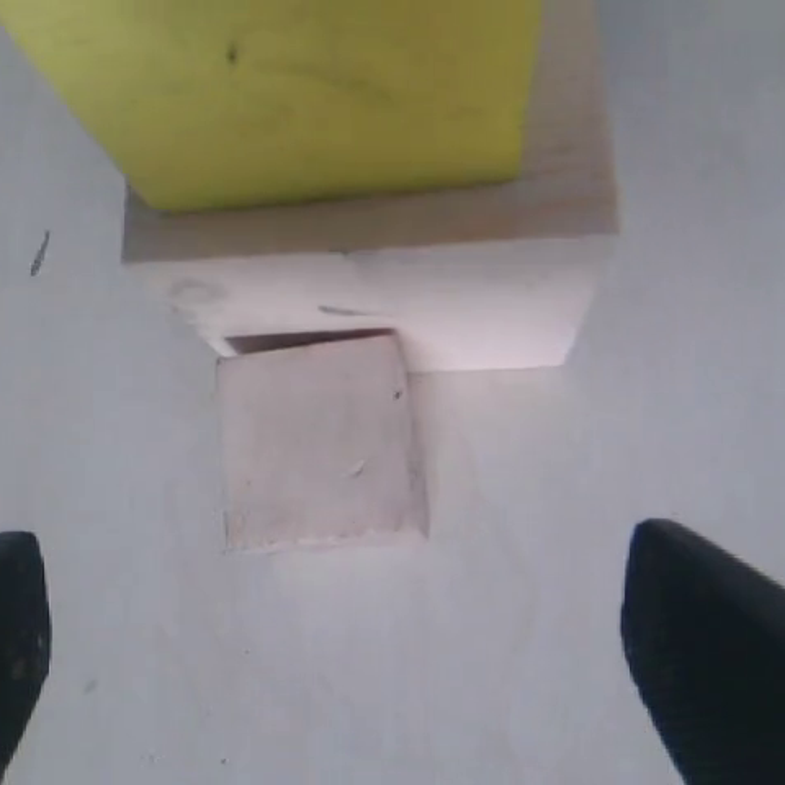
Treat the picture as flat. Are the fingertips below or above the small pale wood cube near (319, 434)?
Below.
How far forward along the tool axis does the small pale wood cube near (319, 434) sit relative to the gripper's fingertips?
0.048 meters.
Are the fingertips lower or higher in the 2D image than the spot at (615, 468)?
Lower.
